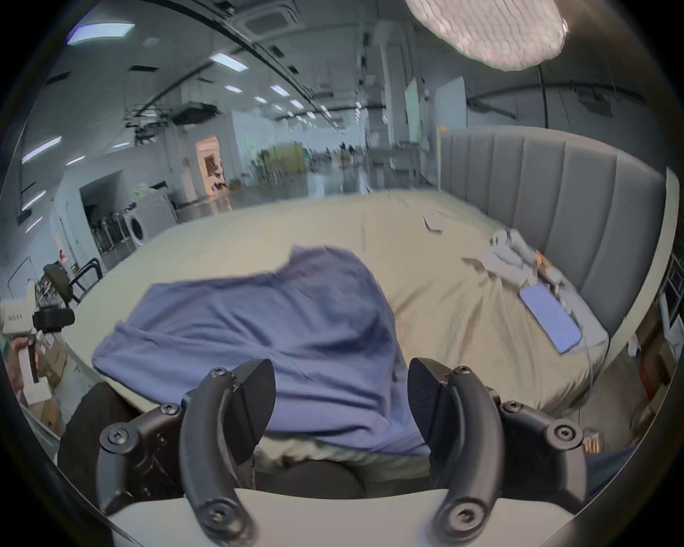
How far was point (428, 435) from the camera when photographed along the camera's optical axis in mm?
57

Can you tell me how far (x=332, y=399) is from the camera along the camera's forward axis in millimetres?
197

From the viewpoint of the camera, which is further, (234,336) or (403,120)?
(403,120)

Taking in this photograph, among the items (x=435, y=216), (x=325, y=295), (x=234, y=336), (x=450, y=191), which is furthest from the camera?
(x=450, y=191)

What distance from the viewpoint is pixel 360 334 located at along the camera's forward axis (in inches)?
9.92

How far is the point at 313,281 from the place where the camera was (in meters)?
0.398

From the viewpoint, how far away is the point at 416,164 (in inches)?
130.87

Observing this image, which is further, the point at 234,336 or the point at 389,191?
the point at 389,191

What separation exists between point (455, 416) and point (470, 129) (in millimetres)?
1019

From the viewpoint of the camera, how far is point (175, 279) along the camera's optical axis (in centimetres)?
47.3

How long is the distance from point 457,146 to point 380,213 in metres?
0.551

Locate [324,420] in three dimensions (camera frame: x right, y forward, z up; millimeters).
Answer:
(-19, 179, -157)

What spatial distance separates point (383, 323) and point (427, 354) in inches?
3.05

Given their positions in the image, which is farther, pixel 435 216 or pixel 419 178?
pixel 419 178

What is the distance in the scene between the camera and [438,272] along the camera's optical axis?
392 mm

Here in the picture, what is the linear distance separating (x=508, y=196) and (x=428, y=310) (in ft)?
1.828

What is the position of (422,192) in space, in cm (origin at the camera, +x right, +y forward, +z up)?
(43.4, 98.1, 44.1)

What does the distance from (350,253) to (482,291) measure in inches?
11.76

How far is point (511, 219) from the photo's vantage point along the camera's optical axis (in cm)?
50.7

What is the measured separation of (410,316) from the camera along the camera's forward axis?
1.003ft

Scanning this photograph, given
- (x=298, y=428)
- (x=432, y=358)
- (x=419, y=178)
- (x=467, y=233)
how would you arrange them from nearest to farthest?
1. (x=298, y=428)
2. (x=432, y=358)
3. (x=467, y=233)
4. (x=419, y=178)

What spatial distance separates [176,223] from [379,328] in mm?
3330

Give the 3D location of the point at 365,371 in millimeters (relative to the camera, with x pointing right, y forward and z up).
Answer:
(27, 215, -113)
